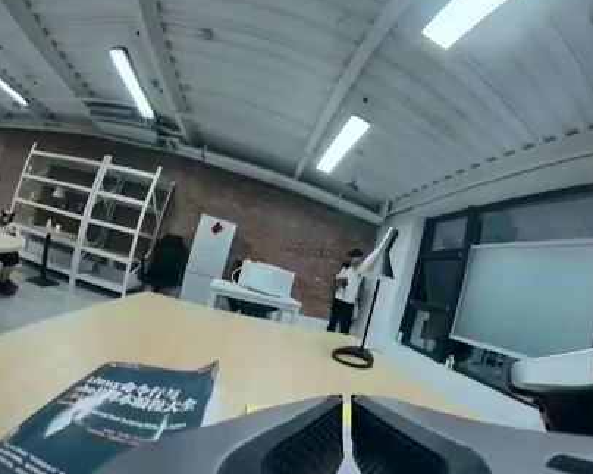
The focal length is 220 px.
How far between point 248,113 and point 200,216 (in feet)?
6.04

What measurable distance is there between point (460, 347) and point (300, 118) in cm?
348.7

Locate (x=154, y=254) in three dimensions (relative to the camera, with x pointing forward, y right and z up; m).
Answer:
(3.390, -2.239, -0.194)

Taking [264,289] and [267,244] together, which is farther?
[267,244]

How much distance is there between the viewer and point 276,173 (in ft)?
12.54

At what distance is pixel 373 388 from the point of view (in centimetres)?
43.8

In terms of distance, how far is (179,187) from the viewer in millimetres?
3900

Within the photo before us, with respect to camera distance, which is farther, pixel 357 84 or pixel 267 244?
pixel 267 244

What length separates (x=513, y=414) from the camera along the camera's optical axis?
936 millimetres

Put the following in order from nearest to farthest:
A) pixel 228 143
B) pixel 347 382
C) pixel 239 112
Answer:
pixel 347 382, pixel 239 112, pixel 228 143

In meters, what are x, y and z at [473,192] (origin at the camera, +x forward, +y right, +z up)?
(2.282, 2.160, 0.671)

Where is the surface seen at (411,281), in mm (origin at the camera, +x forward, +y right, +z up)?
(3167, 1822, -660)

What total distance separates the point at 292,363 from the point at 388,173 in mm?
3324

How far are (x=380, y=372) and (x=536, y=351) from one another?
6.708 feet

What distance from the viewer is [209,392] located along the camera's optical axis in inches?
8.13

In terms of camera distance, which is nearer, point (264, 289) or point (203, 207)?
point (264, 289)

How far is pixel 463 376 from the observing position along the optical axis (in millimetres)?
1622

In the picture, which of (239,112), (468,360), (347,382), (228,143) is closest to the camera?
(347,382)

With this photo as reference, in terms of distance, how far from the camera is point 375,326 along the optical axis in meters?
3.32

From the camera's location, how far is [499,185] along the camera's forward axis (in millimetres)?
1914

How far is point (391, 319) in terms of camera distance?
118.97 inches

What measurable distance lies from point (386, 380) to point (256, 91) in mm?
3032

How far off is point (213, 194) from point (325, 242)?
84.87 inches
